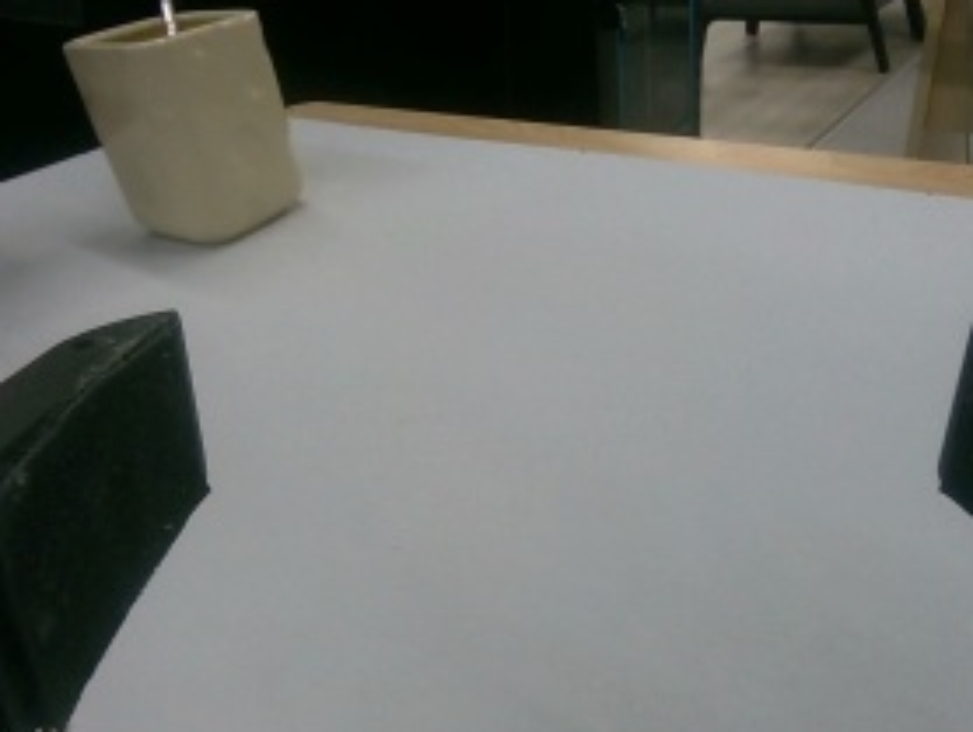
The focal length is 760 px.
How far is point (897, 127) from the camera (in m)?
2.472
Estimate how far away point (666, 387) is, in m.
0.267
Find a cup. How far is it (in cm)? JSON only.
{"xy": [180, 89], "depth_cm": 37.4}
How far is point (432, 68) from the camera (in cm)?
148.0
